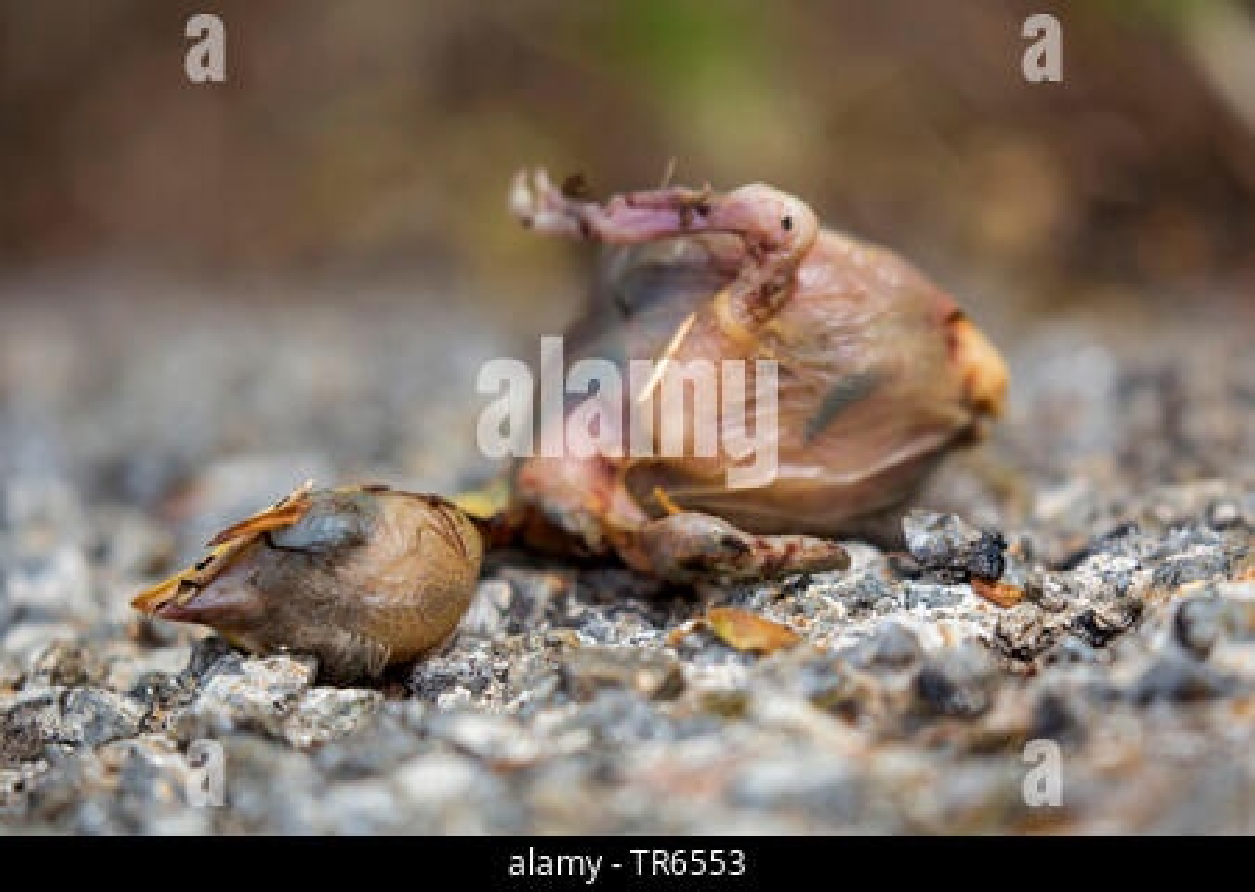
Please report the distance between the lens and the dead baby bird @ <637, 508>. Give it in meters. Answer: 0.121 m
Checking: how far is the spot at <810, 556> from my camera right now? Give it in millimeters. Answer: 117 mm
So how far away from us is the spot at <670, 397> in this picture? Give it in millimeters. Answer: 120 mm
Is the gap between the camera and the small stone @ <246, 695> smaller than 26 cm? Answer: Yes
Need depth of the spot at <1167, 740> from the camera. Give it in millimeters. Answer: 97 mm
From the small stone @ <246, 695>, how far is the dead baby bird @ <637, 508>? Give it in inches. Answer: 1.1 in
